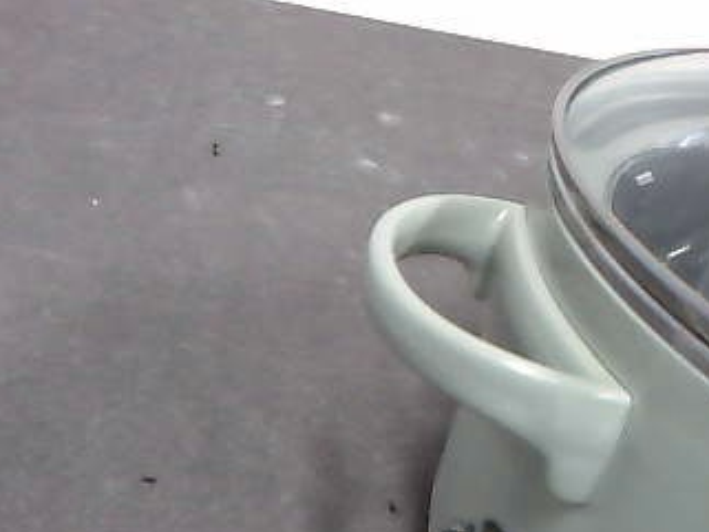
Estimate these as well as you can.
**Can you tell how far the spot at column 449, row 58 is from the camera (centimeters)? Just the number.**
72.1

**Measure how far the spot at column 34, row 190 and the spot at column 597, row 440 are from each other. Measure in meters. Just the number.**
0.343

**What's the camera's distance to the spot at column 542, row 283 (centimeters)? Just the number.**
19.5

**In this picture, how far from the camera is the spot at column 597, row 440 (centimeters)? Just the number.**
16.8

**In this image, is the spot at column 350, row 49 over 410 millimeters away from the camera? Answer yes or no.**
yes

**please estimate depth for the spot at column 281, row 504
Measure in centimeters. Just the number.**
31.1

